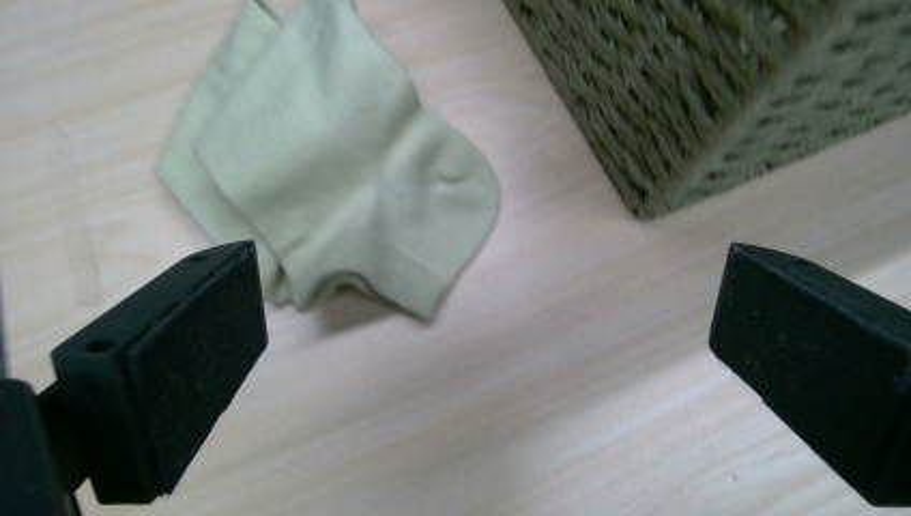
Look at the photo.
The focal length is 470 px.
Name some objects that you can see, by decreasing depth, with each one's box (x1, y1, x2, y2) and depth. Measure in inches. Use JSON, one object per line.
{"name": "light green cloth", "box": [159, 0, 498, 318], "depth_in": 6.3}
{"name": "green woven basket", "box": [505, 0, 911, 219], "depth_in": 5.6}

